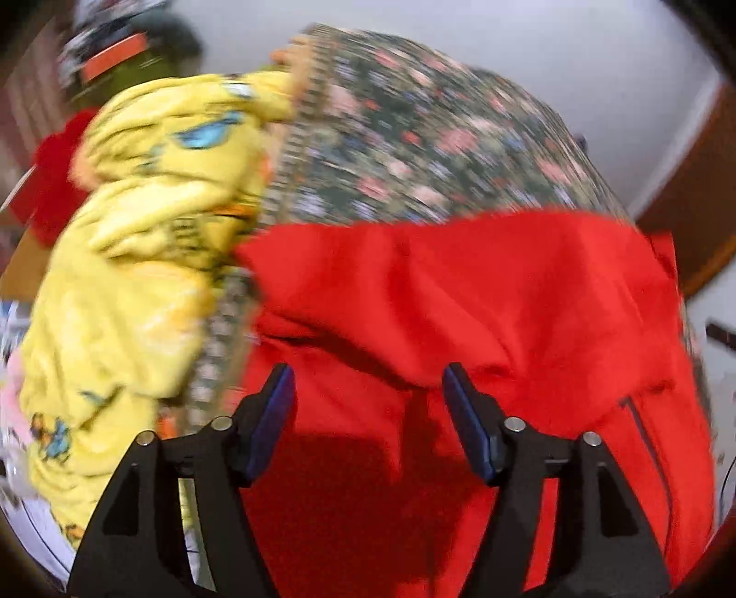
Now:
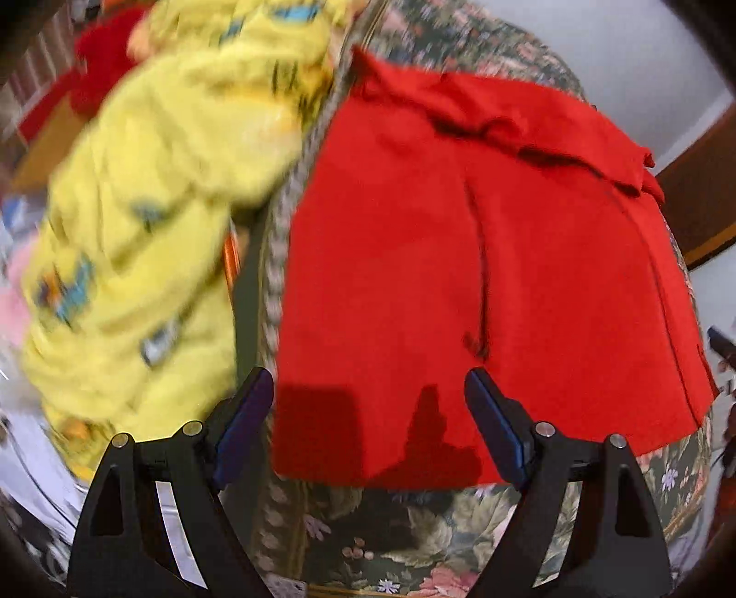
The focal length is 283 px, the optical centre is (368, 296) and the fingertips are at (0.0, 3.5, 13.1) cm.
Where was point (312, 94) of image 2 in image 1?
[222, 245]
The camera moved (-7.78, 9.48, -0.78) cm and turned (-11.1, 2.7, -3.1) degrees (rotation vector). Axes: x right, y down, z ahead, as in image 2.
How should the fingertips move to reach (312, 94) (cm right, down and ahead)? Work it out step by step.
Match in image 1: (222, 245)
Lens distortion: large, but it has little effect on this depth
Without the rotation = (222, 245) rotated by (11.1, -2.7, 3.1) degrees = (200, 174)
Disparity in x = 200 − 312 = -112 px
Pixels from centre = 200 − 368 = -168 px
Depth = (focal length × move right − pixels from centre × move ahead) / disparity = (283 × (-7.78) − (-168) × (-0.78)) / (-112) = (-2201.74 − 131.04) / (-112) = -2332.78 / (-112) = 20.8 cm
Right of the camera ≈ -5.2 cm
Down from the camera ≈ -18.6 cm
From the fingertips = (right, down, depth) − fingertips = (-5.2, -18.6, 20.8) − (0.0, 3.5, 13.1) = (-5.2, -22.1, 7.7) cm
Is that point where the fingertips would close? no
